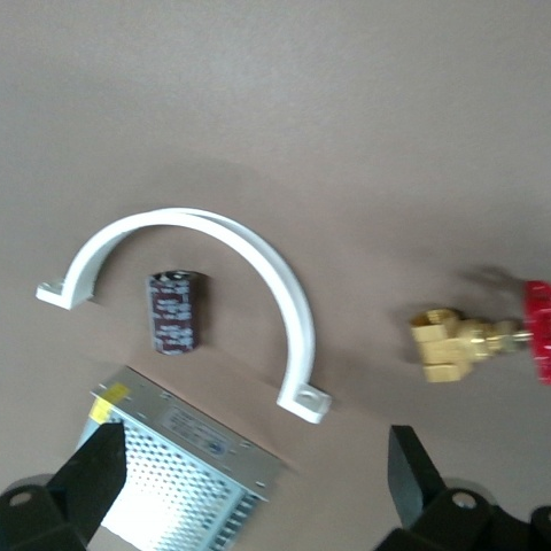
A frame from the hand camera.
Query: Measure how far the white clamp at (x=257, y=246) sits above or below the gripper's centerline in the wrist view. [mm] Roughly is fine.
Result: up by 74
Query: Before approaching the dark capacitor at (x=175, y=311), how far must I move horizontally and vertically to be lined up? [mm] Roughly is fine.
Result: left by 55 / up by 35
